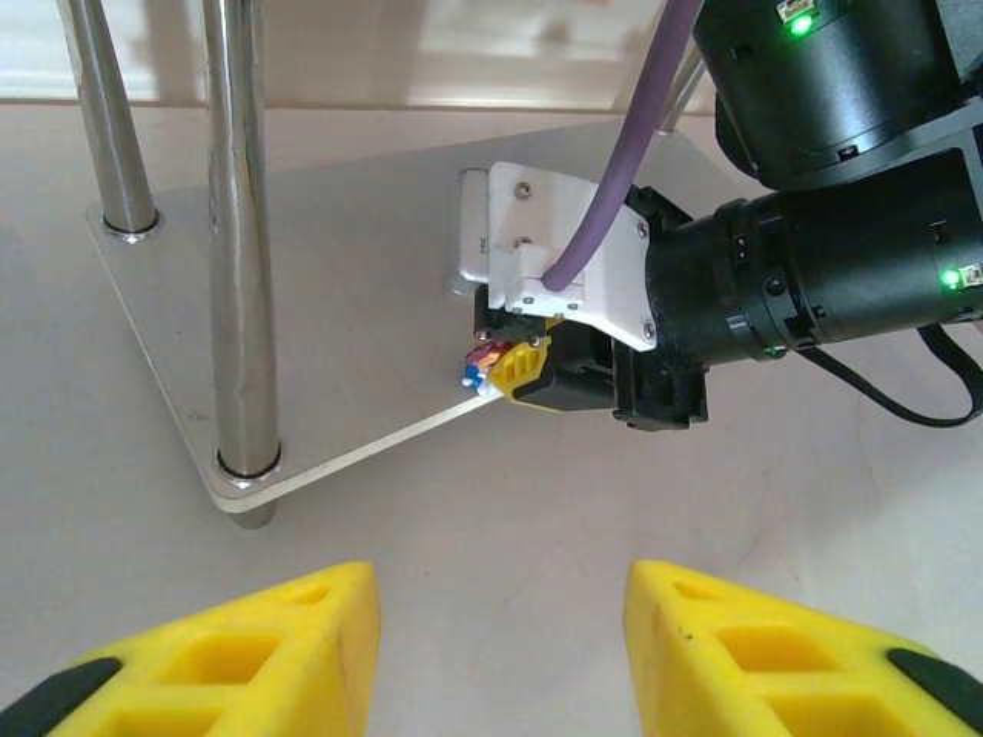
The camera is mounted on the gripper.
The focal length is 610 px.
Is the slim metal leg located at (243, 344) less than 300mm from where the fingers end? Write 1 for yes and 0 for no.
1
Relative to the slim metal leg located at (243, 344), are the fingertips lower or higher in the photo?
lower
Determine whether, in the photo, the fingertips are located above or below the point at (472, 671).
above
